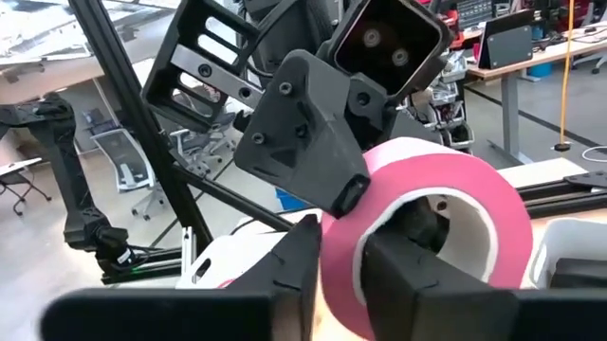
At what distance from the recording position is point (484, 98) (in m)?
3.711

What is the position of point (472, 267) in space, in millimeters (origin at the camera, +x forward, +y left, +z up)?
(98, -54, -31)

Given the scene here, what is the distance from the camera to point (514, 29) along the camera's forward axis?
5.664 feet

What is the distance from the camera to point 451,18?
184.3 centimetres

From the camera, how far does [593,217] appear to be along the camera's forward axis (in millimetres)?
471

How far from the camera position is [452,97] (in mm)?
1947

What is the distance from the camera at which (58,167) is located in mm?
631

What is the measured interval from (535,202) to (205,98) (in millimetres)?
570

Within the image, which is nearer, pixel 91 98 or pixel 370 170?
pixel 370 170

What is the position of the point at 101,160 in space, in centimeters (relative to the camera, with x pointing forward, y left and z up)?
(446.9, 299.9, 17.8)

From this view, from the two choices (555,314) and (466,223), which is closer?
(555,314)

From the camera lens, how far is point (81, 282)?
96.39 inches

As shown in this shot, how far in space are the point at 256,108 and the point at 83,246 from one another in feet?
2.289

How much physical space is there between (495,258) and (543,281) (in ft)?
1.179

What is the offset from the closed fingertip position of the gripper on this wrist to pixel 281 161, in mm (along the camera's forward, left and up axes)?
(24, 21, 23)

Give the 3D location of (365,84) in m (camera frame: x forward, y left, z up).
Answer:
(0.154, -0.031, 0.044)

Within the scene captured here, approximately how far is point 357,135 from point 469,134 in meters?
2.204

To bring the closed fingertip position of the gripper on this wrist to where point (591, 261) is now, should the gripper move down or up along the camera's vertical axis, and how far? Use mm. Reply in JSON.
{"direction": "down", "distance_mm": 84}

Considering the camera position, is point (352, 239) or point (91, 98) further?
point (91, 98)

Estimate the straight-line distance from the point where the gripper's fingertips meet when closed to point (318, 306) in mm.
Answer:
402

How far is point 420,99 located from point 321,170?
2200mm

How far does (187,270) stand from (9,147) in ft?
20.500

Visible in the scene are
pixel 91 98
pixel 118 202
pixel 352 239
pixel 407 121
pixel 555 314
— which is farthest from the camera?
pixel 91 98

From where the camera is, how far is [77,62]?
4.512 meters

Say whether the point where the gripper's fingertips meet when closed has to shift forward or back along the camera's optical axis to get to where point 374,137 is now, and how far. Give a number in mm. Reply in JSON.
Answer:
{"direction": "forward", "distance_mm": 48}

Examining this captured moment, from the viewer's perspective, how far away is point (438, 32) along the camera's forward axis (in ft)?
0.509

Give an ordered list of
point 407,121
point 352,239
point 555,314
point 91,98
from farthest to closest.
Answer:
point 91,98, point 407,121, point 352,239, point 555,314
